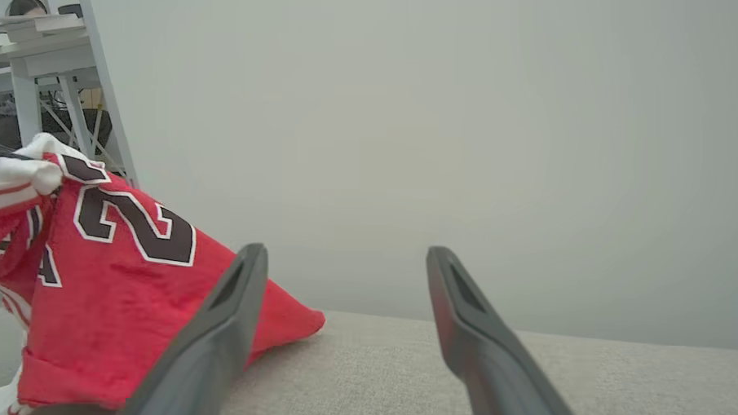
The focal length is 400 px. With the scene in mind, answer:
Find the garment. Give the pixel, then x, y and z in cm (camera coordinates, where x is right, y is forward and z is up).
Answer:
(122,287), at (-16.6, 25.3, -5.4)

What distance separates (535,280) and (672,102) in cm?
27.6

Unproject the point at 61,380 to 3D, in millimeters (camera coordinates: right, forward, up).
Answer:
(-191, 225, -108)

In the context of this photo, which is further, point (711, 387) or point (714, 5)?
point (714, 5)

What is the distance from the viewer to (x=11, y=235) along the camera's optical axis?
236 millimetres

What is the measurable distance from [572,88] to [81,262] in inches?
21.14

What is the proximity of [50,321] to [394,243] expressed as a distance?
1.563ft

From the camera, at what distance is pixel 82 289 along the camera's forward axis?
9.49 inches

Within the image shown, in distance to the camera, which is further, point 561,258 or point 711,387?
point 561,258

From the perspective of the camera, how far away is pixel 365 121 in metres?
0.588

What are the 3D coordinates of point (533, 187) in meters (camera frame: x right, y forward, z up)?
(0.220, 0.559, 0.027)

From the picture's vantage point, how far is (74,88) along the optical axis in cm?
128.6

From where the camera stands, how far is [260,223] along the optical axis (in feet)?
2.304

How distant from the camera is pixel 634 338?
59.0cm

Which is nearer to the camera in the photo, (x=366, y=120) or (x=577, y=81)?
(x=577, y=81)

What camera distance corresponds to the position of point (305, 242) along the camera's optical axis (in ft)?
2.256

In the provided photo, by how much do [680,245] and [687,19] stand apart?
271mm

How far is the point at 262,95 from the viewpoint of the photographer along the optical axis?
2.027 feet
